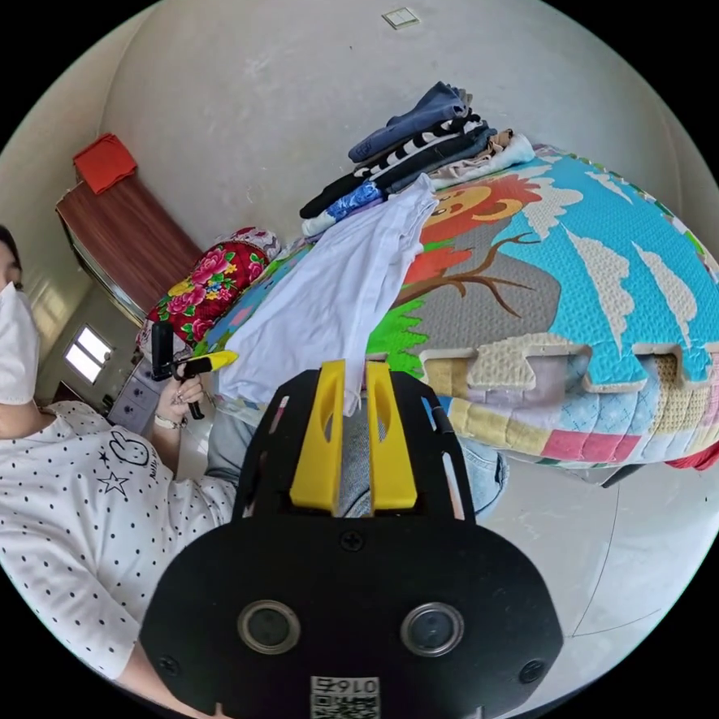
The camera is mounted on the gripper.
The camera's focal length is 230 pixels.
Prompt: what depth is the spot at pixel (x=523, y=247) at
Response: About 27 cm from the camera.

Prompt: What's the straight distance from the spot at pixel (x=483, y=292) over to the spot at pixel (x=188, y=225)?
Response: Around 293 cm.

Prompt: distance camera the spot at pixel (x=284, y=439)
Response: Close to 7 cm.

